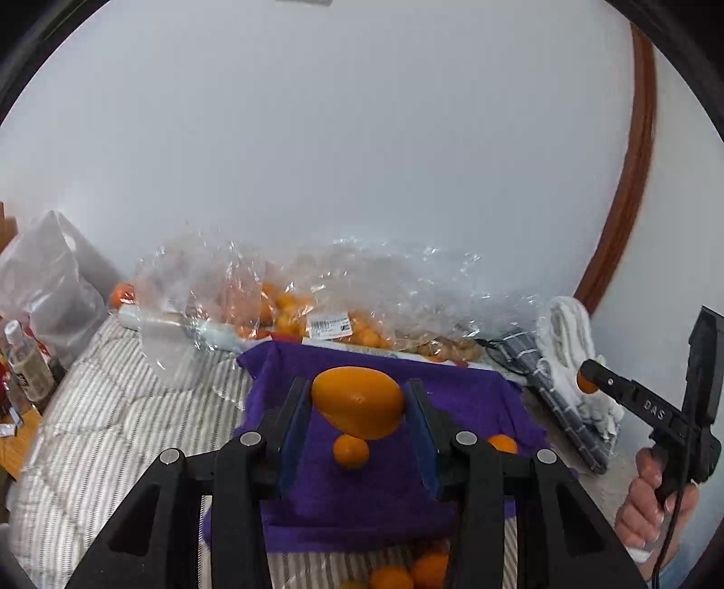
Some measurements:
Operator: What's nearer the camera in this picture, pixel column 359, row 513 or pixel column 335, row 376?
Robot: pixel column 335, row 376
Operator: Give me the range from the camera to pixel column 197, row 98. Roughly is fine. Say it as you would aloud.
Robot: two hundred fifty-one millimetres
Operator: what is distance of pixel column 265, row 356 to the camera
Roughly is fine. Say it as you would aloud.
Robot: two hundred seventy-four millimetres
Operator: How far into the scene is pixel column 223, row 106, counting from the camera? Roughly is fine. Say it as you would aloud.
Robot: two hundred sixty-eight millimetres
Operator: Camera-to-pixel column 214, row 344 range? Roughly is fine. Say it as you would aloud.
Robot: two hundred eighty-three millimetres
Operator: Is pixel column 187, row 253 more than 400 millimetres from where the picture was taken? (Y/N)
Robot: N
